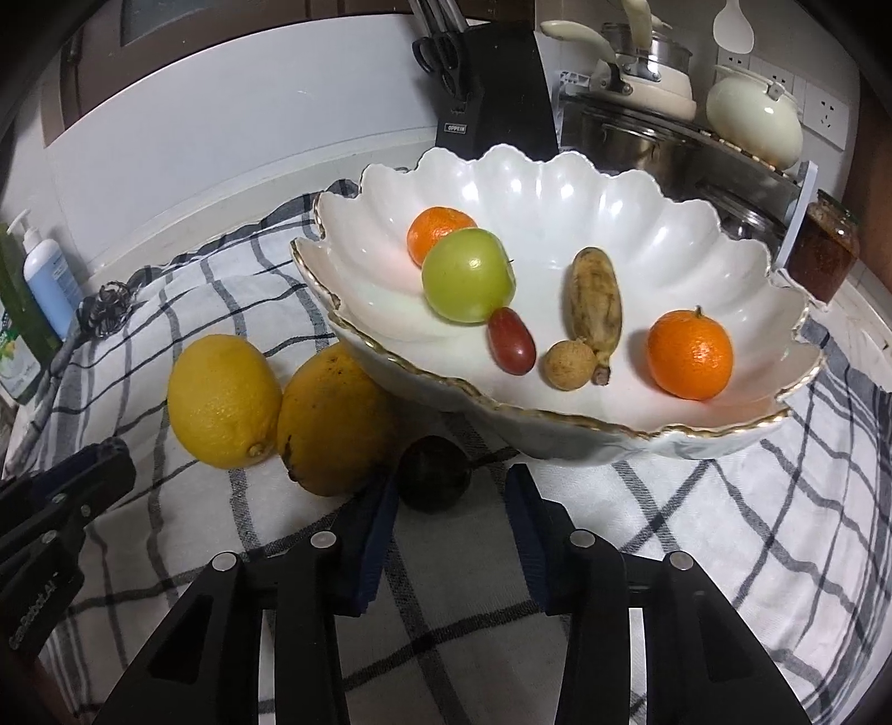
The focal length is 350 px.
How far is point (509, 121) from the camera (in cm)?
32.3
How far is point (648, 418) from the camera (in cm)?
13.8
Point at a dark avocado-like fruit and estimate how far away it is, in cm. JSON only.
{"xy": [435, 473], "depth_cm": 11.3}
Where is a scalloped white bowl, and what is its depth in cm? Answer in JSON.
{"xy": [612, 189], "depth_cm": 23.4}
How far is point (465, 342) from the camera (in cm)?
17.2
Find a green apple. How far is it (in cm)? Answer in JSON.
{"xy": [468, 276], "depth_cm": 15.3}
